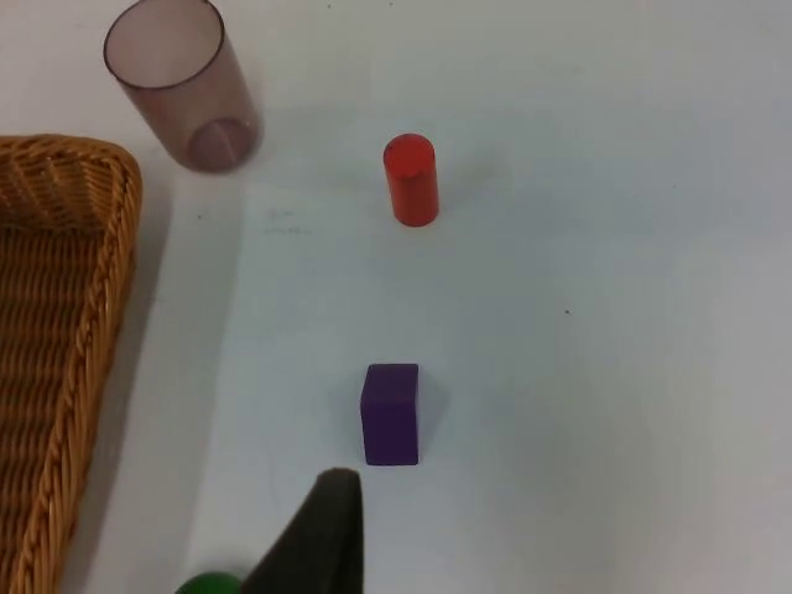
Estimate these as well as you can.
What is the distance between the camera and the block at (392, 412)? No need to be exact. 39 cm
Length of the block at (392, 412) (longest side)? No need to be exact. 6 cm
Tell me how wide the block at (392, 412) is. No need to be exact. 3 cm
